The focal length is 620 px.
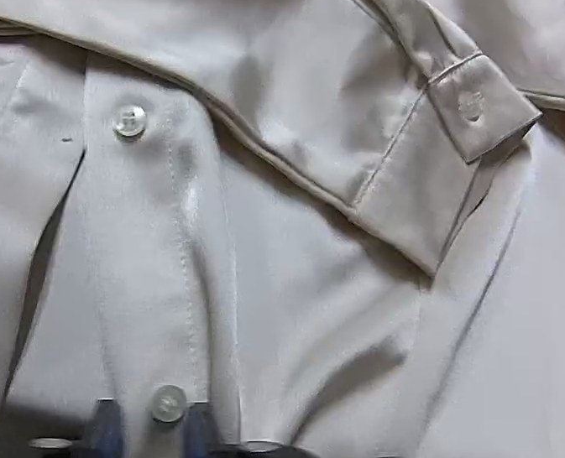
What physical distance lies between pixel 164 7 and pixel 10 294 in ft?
0.35

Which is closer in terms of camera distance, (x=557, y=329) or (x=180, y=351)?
(x=180, y=351)

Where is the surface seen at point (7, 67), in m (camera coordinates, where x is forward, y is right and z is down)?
(0.172, -0.080, -0.050)

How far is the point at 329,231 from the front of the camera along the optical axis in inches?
7.62

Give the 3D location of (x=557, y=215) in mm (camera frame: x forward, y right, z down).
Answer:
(238, 113, -7)

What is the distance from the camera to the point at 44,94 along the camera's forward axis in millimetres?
173

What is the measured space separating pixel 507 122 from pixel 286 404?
13.3 cm

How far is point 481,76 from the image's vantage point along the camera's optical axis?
22.8cm

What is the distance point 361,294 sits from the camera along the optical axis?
0.623 feet

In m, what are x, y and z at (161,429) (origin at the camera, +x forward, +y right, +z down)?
(0.145, -0.028, 0.049)

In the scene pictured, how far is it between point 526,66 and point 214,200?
16.2 cm

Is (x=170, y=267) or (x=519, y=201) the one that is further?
(x=519, y=201)

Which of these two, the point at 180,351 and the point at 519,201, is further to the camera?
the point at 519,201

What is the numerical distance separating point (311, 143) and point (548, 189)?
0.360 feet

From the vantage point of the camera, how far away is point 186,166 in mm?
177

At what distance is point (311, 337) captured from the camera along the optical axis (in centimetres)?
17.9

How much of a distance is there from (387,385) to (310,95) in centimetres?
9.3

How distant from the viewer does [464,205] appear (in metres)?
0.22

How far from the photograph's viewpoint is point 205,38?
19.4 cm

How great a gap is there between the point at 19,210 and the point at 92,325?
36 mm

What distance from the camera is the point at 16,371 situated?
0.15 m
